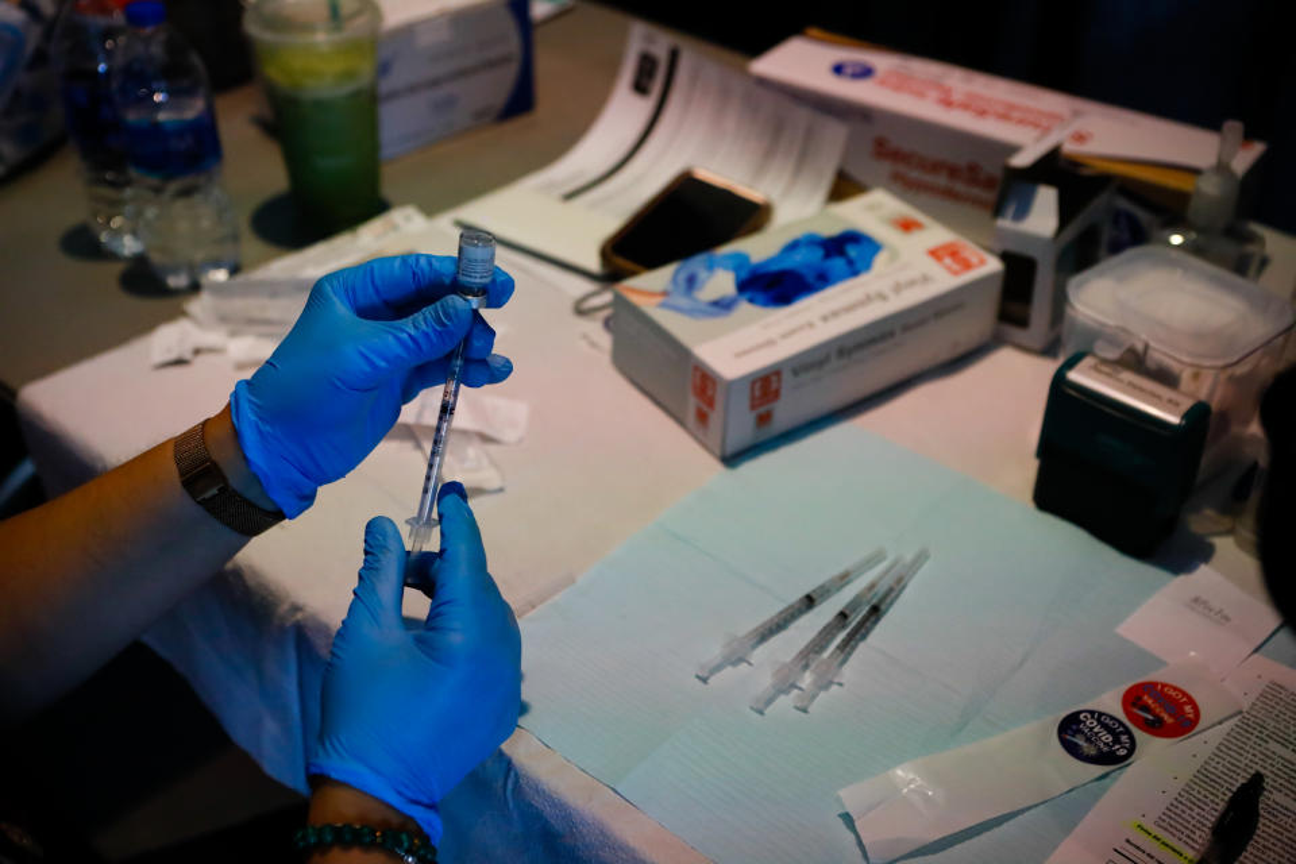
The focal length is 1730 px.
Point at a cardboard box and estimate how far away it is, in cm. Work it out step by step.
Location: (974, 130)
Opposite edges: (751, 69), (1245, 174)
Span in pixels = √((1245 - 751)² + (174 - 69)²) = 505 px
Actual span ≈ 29.8 cm
Depth = focal length · actual span / span in pixels = 1730 · 29.8 / 505 = 102.1 cm
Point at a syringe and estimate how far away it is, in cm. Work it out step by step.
Location: (450, 394)
Opposite edges: (417, 551), (482, 232)
Span in pixels = √((482 - 417)² + (551 - 232)²) = 326 px
Actual span ≈ 14.1 cm
Depth = focal length · actual span / span in pixels = 1730 · 14.1 / 326 = 74.8 cm
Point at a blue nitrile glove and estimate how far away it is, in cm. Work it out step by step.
Location: (420, 671)
Opposite edges: (393, 806), (458, 485)
Span in pixels = √((458 - 393)² + (806 - 485)²) = 328 px
Actual span ≈ 13.4 cm
Depth = focal length · actual span / span in pixels = 1730 · 13.4 / 328 = 70.7 cm
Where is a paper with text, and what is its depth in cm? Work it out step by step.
Location: (663, 146)
Opposite edges: (455, 216), (839, 122)
Span in pixels = √((839 - 455)² + (216 - 122)²) = 395 px
Actual span ≈ 24.8 cm
Depth = focal length · actual span / span in pixels = 1730 · 24.8 / 395 = 108.6 cm
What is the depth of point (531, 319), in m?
0.96
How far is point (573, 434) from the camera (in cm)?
88.0
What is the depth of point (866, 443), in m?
0.88
